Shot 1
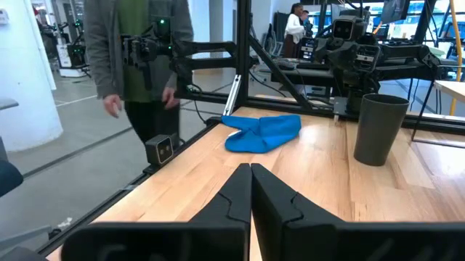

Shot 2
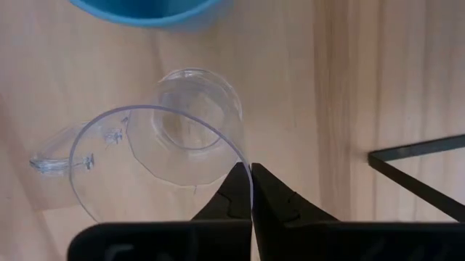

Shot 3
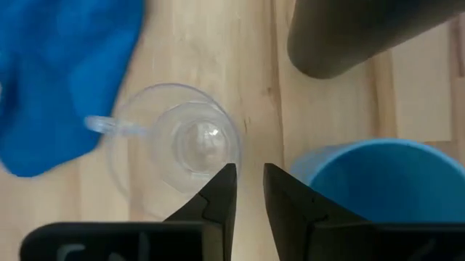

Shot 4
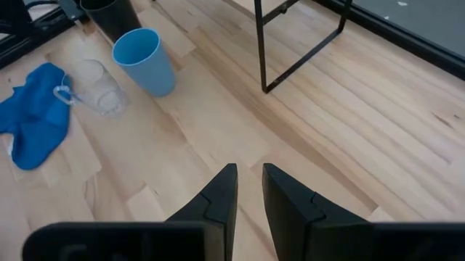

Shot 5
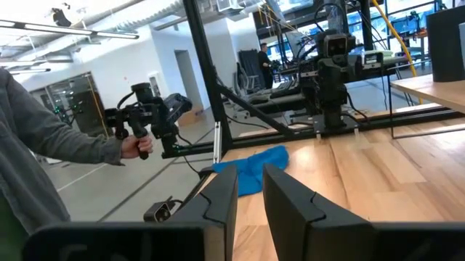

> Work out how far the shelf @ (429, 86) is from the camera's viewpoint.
17.7 inches
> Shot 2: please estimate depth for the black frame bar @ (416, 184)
6.1 inches
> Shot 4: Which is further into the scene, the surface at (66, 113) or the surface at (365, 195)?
The surface at (66, 113)
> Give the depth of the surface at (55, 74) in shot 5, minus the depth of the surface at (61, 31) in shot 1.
29.3 inches
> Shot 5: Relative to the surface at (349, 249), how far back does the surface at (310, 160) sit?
22.4 inches
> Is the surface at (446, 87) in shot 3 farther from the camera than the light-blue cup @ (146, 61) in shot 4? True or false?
False
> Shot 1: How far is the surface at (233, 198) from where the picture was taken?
2.8 inches
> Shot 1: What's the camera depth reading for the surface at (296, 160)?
19.3 inches
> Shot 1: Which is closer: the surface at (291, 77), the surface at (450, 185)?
The surface at (450, 185)
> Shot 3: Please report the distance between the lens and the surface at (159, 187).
8.4 inches
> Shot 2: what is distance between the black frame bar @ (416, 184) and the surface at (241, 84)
5.4 inches
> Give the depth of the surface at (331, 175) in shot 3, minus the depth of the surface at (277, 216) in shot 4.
4.5 inches
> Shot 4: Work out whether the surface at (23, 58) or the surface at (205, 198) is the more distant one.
The surface at (23, 58)
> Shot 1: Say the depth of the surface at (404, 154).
20.1 inches
